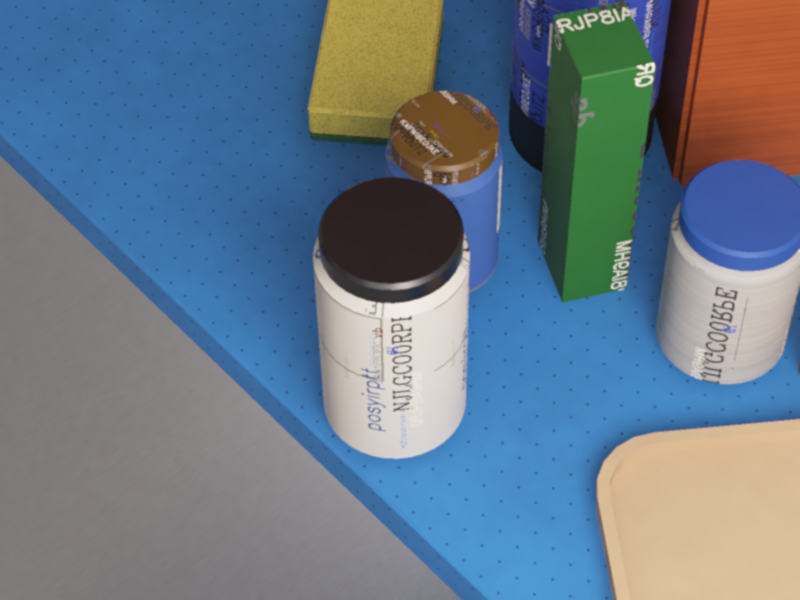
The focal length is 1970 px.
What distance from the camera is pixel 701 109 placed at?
112.3 centimetres

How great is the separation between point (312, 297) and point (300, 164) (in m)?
0.10

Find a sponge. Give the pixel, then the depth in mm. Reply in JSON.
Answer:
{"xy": [372, 66], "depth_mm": 1200}

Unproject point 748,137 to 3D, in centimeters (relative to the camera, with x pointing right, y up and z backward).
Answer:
(20.2, 9.4, -114.7)

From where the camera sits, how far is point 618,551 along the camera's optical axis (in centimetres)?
100.9

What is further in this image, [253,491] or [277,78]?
[253,491]

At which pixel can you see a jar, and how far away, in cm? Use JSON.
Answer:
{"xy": [731, 272], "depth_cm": 101.0}

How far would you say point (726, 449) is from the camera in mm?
1058

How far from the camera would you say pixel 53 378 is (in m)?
2.22

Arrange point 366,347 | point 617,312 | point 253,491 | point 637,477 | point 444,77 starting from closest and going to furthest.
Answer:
point 366,347 < point 637,477 < point 617,312 < point 444,77 < point 253,491

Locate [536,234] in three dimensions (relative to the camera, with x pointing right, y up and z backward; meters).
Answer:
(0.080, 0.038, -1.154)

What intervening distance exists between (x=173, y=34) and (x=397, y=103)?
0.559 ft

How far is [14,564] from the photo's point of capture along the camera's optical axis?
207.7 cm

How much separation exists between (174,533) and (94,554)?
3.40 inches

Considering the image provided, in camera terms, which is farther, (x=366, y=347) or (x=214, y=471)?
(x=214, y=471)

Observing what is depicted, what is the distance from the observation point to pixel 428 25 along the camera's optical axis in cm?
122.0

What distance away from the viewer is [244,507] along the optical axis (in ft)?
6.95

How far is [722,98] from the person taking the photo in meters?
1.12

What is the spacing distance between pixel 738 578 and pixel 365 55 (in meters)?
0.40
